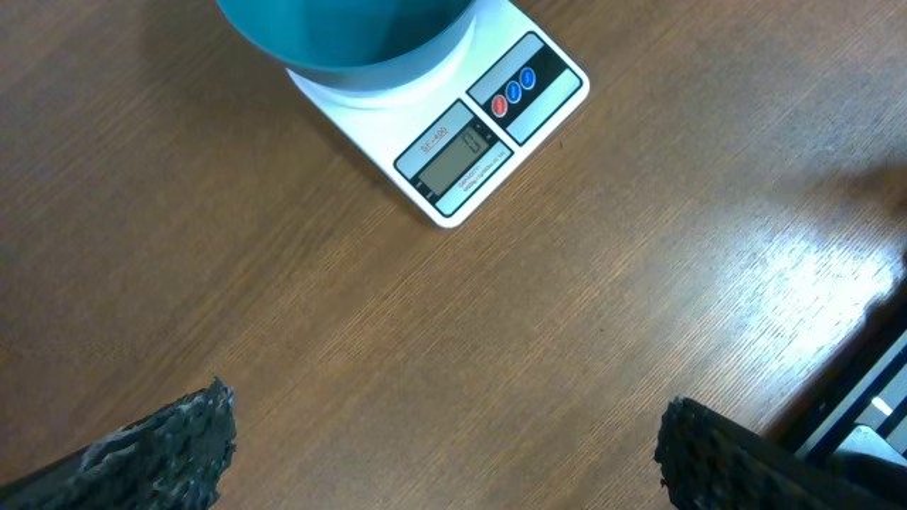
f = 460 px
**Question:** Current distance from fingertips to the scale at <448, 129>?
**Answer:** Around 261 mm, I'd say.

